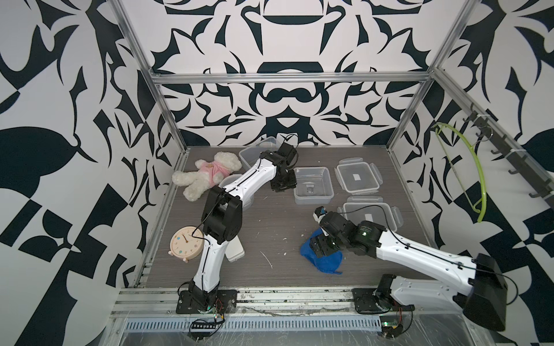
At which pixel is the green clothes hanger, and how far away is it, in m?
(475, 208), 0.710 m
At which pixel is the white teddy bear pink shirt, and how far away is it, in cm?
(208, 174), 99.4 cm
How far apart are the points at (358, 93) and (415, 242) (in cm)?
75.0
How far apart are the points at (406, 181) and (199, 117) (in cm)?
111.7
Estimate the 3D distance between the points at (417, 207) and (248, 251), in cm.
82.1
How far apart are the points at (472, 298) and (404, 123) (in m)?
0.91
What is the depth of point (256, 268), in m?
0.83
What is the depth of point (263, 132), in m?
1.20
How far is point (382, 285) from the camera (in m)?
0.68
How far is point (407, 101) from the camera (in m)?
1.05
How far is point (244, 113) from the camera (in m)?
1.11
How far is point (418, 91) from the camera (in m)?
1.00
